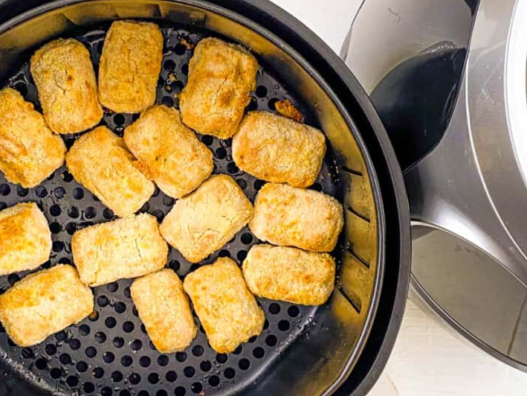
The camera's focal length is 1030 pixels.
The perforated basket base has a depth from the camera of 494 mm.
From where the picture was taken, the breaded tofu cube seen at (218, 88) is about 459 mm away.
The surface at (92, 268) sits 475 mm from the camera.
